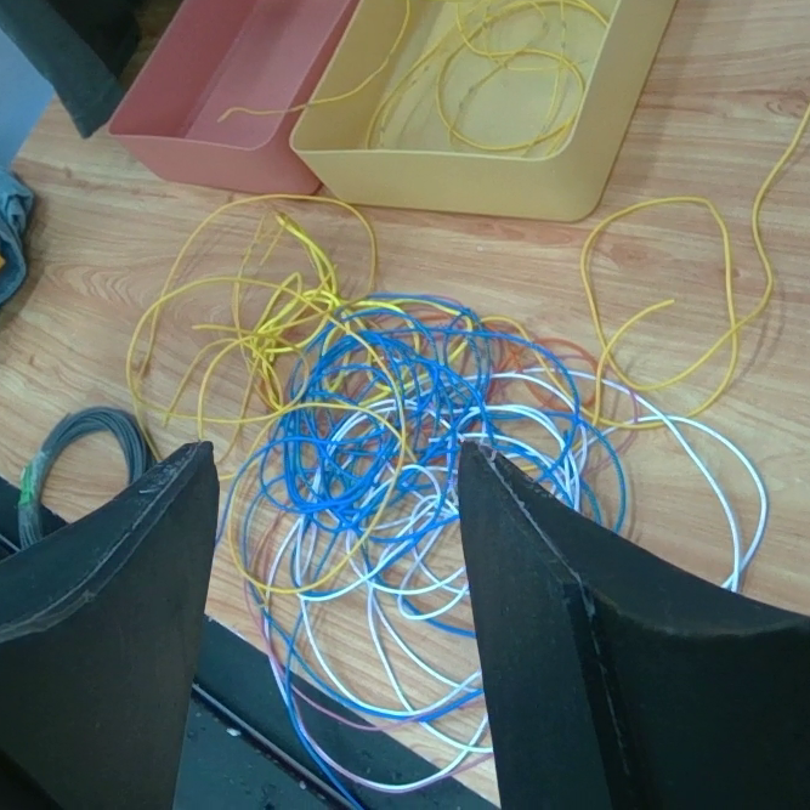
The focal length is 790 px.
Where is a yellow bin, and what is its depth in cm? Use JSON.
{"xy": [402, 156], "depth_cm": 42.7}
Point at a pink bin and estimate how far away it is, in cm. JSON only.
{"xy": [251, 37], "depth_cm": 66.0}
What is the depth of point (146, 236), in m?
0.619
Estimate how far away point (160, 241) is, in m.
0.606
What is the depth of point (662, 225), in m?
0.396
